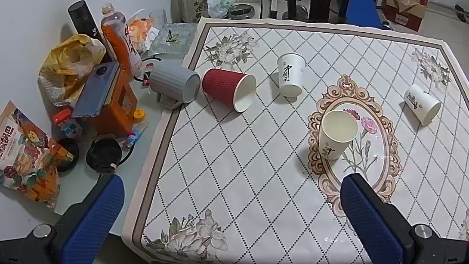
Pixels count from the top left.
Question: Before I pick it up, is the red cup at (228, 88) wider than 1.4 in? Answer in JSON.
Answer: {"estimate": true}

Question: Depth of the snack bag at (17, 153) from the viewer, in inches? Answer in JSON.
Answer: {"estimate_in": 15.5}

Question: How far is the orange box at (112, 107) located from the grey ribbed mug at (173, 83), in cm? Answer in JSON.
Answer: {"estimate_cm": 14.9}

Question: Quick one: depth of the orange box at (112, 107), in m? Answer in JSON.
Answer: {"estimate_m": 0.502}

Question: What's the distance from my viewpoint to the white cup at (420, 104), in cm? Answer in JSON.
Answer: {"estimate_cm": 50.5}

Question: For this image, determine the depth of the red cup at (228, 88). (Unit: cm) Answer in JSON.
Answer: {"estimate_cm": 55.5}

